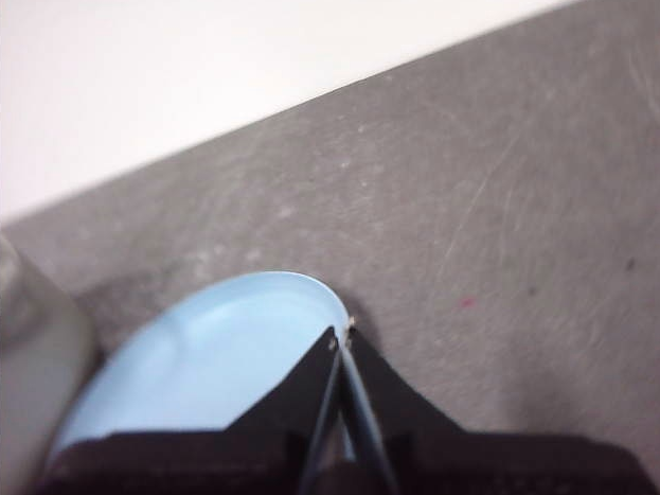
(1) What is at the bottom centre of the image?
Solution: It is the dark gripper, with its fingers pointing up into the view.
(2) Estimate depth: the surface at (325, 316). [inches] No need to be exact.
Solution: 12 inches.
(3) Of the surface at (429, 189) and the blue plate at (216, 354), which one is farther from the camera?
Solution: The surface at (429, 189).
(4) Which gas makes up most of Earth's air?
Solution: Nitrogen
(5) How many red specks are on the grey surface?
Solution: There is one small red speck on the surface.
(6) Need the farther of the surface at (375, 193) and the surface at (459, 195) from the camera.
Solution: The surface at (375, 193).
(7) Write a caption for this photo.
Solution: A gripper reaches the rim of a light blue dish on a scuffed grey surface.
